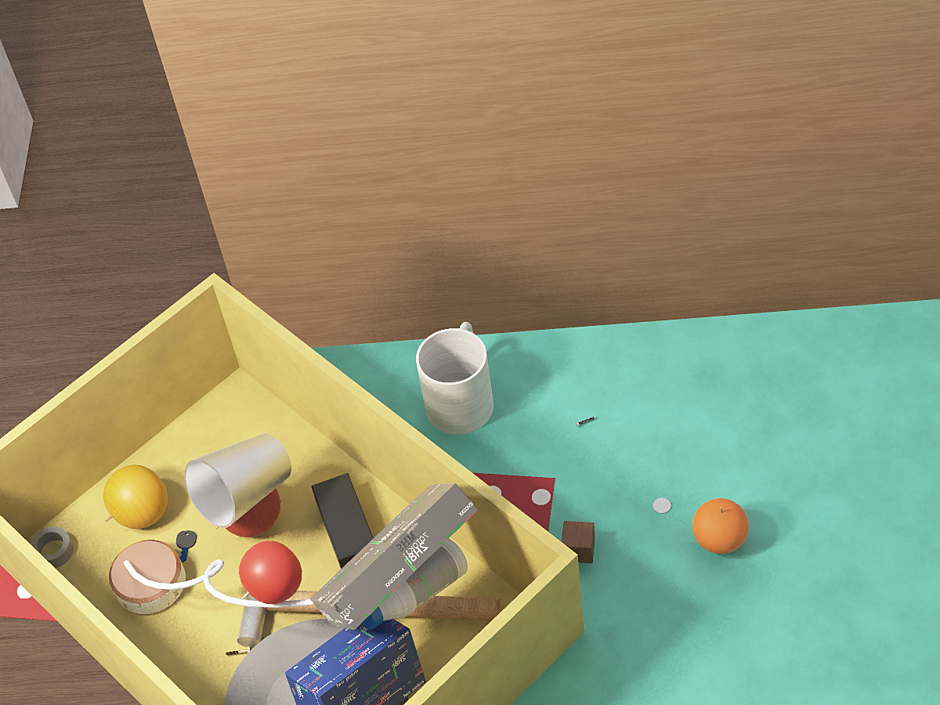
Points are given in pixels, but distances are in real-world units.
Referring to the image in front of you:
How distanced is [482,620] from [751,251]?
0.905 metres

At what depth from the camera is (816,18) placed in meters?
2.297

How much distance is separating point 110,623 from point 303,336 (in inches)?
39.53

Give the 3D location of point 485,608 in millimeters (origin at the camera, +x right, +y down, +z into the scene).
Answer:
(17, 289, 1985)

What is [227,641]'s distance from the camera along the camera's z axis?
79.39 inches

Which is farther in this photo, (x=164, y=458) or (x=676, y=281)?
(x=676, y=281)

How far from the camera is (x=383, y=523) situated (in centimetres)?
209.4

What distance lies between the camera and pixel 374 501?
2.115 m

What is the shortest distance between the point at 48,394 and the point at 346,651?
4.573ft

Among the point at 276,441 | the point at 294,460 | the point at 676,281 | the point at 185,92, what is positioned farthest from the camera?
the point at 676,281

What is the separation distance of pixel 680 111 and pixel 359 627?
0.916m

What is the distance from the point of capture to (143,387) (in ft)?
7.007

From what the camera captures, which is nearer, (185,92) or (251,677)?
(251,677)

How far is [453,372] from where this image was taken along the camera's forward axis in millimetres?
2203

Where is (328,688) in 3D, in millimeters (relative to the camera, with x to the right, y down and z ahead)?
(-147, 350, 1830)

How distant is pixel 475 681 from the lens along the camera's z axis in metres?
1.830

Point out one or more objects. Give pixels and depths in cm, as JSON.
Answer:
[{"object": "can", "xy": [152, 568], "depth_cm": 204.5}, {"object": "bottle", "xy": [421, 584], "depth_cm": 190.8}]

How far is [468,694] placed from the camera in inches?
72.33
